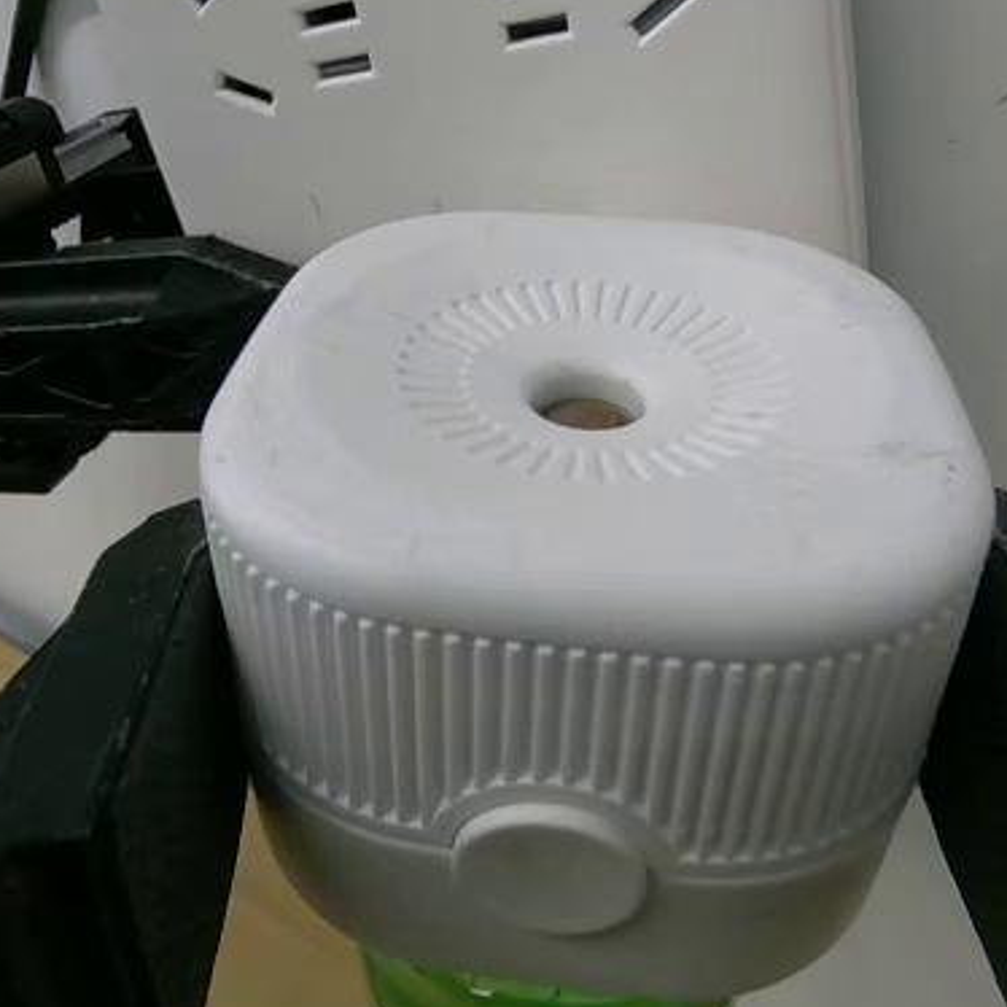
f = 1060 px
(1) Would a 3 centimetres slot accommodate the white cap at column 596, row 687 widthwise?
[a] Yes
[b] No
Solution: b
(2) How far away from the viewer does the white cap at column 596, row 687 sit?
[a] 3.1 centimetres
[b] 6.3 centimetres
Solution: b
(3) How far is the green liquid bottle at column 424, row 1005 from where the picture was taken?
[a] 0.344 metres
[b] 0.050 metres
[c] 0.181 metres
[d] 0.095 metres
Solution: d
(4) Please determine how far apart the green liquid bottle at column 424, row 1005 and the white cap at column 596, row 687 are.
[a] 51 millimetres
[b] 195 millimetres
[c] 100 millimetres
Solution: a
